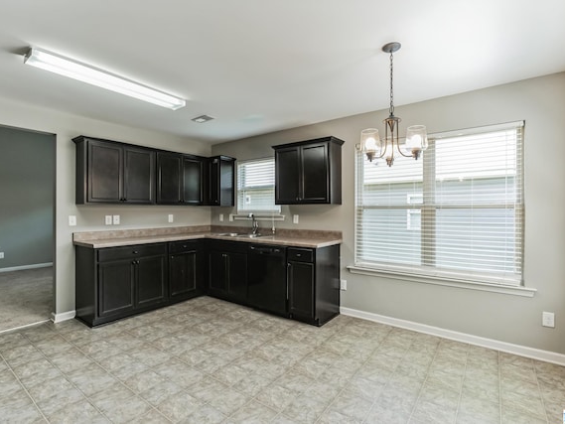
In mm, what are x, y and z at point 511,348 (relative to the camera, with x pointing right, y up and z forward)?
(2112, -1252, 2780)

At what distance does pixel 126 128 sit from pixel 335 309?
12.3 feet

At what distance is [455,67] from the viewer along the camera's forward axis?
8.25 ft

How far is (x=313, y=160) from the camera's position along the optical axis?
3773 millimetres

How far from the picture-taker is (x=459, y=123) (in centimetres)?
304

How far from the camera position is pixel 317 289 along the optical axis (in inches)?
135

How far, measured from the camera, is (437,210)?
126 inches

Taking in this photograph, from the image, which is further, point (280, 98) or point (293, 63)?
point (280, 98)

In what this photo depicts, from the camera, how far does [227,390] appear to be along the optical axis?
7.26ft

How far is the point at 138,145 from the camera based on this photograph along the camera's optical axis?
13.7 feet

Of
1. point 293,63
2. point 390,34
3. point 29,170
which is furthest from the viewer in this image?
point 29,170

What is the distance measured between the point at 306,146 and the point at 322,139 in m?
0.24

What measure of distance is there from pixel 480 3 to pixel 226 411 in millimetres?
2950

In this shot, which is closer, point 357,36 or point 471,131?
point 357,36

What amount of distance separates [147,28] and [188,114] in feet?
5.80

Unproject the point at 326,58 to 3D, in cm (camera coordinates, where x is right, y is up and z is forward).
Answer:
(35, 122, 239)

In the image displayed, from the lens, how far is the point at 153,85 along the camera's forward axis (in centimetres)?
289

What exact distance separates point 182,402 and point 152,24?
8.29 ft

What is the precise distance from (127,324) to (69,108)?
257 cm

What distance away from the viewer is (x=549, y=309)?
8.65 ft

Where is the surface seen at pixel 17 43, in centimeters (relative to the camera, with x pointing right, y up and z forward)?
(-188, 120, 214)

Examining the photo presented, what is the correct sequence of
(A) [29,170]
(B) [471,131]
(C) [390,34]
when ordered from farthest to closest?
(A) [29,170] → (B) [471,131] → (C) [390,34]

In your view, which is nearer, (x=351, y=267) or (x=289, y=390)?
(x=289, y=390)
